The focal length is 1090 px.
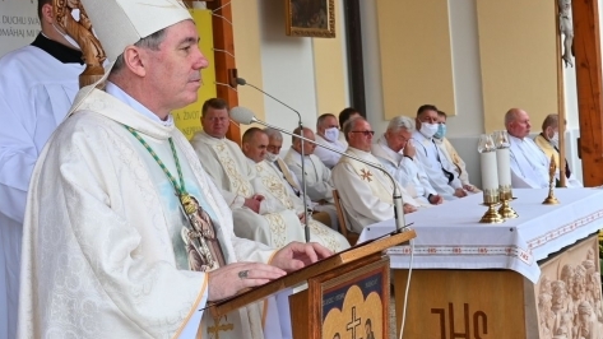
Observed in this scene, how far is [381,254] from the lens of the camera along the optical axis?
3.00 meters

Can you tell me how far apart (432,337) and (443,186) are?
5.53 m

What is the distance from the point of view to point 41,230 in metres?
2.55

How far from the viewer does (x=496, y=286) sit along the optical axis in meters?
5.10

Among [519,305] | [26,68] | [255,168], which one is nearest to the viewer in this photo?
[26,68]

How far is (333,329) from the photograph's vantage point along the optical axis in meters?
2.85

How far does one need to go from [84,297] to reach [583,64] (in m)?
5.09

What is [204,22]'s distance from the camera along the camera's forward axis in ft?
29.0

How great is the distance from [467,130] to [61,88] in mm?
9667

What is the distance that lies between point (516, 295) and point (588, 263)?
48.2 inches

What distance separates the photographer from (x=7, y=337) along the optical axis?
3.59m

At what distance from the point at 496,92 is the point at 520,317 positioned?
307 inches

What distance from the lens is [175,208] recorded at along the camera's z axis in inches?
107

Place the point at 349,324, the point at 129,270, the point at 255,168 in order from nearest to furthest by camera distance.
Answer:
the point at 129,270 → the point at 349,324 → the point at 255,168

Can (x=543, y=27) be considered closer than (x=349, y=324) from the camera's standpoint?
No

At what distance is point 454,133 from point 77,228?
10.7 m

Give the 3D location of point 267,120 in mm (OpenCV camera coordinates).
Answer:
(-327, -467, 10351)

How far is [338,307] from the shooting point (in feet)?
9.35

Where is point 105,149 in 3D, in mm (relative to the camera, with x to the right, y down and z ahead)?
(-464, -47, 2574)

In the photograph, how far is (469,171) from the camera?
12.7 m

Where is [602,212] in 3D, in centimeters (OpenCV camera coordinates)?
(172, 24, 623)

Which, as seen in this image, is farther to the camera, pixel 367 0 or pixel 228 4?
pixel 367 0
